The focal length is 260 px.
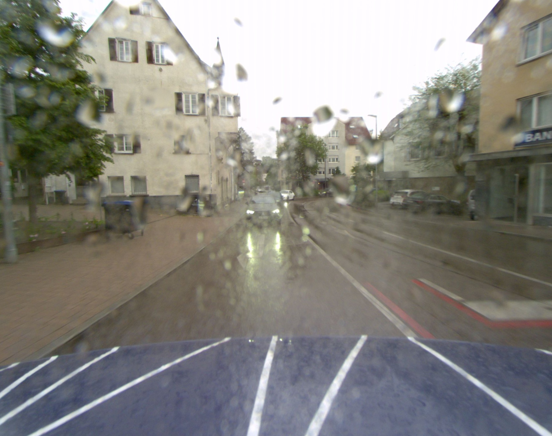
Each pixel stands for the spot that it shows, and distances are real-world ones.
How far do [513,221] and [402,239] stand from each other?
7.29m

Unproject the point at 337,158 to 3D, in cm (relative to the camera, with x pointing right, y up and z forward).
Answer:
(1354, 1314, 5744)

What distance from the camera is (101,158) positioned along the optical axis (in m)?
9.68

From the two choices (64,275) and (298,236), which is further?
(298,236)

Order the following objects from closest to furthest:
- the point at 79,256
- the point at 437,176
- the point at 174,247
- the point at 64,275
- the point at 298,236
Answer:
the point at 64,275
the point at 79,256
the point at 174,247
the point at 298,236
the point at 437,176

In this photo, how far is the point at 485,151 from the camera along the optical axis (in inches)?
467

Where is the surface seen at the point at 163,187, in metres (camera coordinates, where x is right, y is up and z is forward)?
(-7.67, 2.13, 17.97)

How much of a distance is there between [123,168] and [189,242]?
1178 centimetres

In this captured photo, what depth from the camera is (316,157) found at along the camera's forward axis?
53.4 meters

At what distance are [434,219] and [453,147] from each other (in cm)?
789

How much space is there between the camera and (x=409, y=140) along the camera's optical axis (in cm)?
2472

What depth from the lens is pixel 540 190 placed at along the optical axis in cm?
1031

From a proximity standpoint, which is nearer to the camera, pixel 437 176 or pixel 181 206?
pixel 181 206

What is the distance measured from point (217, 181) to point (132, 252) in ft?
39.1

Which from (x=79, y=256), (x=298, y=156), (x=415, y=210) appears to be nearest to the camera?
(x=79, y=256)

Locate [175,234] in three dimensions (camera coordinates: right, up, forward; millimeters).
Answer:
(-4202, -659, 11115)

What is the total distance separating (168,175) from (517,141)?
18.5 m

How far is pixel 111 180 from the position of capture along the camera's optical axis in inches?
688

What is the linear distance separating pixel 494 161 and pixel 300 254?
975 cm

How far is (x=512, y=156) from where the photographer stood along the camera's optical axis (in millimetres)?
10377

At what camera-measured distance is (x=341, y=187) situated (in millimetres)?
54245

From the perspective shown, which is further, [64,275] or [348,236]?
[348,236]

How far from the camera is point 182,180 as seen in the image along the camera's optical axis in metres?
18.2
